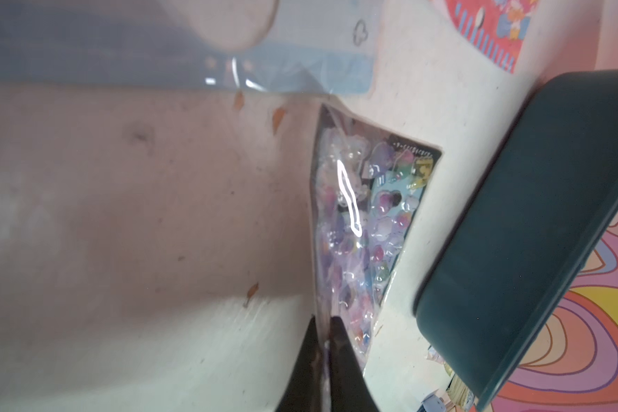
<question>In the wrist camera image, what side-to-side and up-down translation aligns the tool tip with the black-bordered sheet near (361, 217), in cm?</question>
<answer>Roughly 1.7 centimetres right and 3.2 centimetres up.</answer>
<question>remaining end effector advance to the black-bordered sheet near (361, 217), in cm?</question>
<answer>About 3.0 centimetres.</answer>
